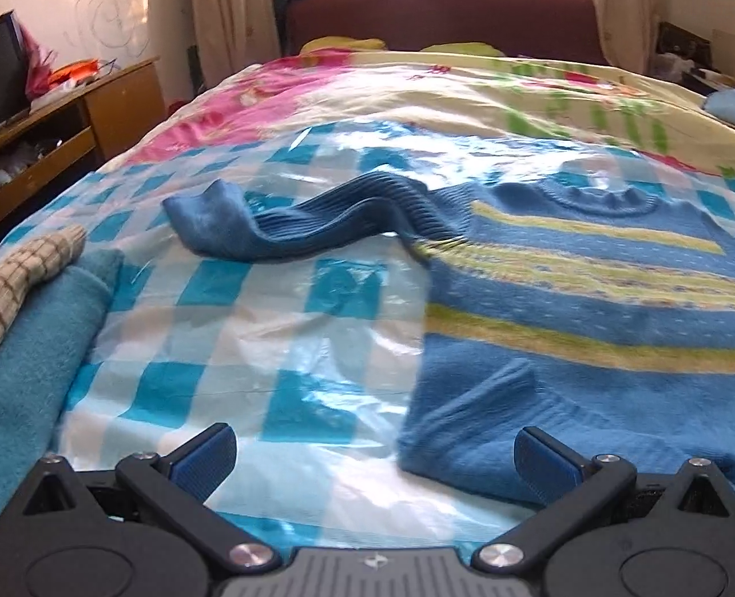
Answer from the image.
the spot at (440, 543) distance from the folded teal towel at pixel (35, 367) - 11.7 inches
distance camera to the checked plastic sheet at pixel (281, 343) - 11.3 inches
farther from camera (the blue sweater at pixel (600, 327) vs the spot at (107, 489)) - The blue sweater at pixel (600, 327)
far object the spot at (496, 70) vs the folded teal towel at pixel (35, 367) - The spot at (496, 70)
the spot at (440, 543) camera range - 6.1 inches
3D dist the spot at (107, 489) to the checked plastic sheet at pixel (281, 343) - 8.2 inches
